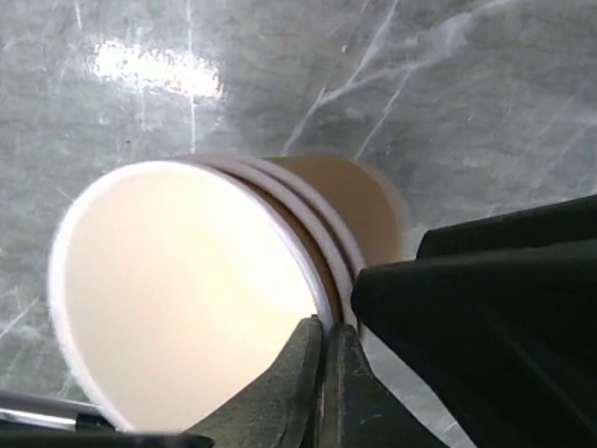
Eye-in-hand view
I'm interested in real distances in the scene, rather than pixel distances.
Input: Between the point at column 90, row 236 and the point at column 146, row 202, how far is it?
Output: Roughly 0.7 inches.
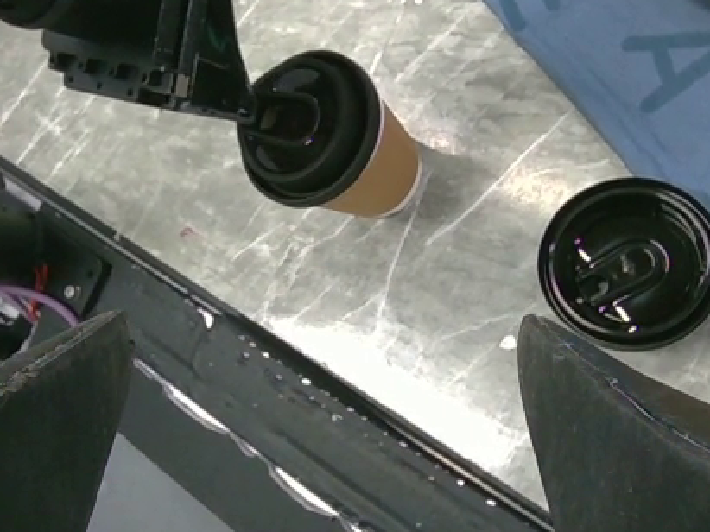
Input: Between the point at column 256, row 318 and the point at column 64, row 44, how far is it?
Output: Roughly 9.7 inches.
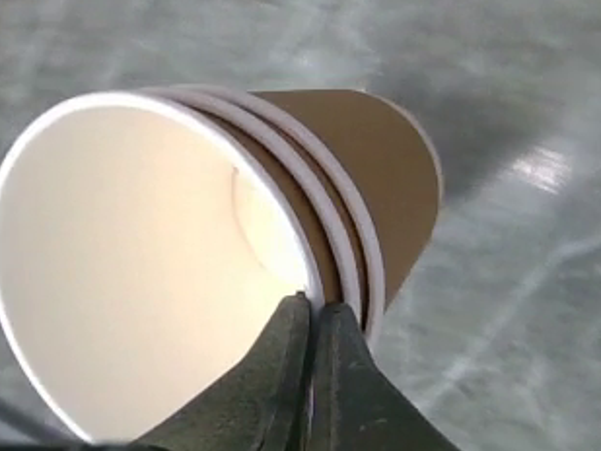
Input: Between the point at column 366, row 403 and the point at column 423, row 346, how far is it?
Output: Roughly 9.0 inches.
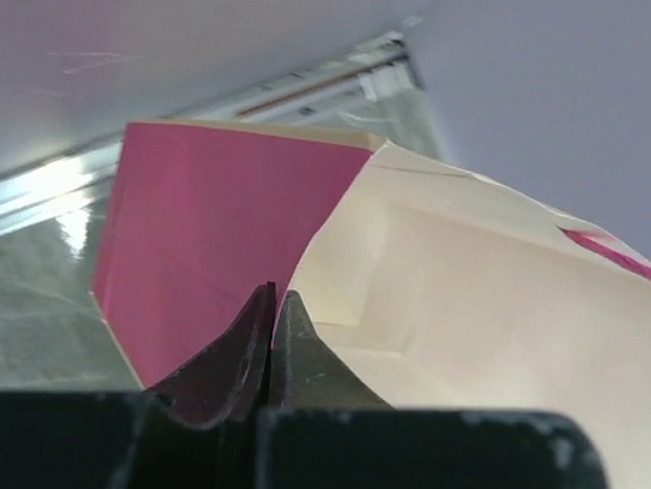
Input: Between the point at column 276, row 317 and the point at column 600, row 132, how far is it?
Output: Roughly 16.4 inches.
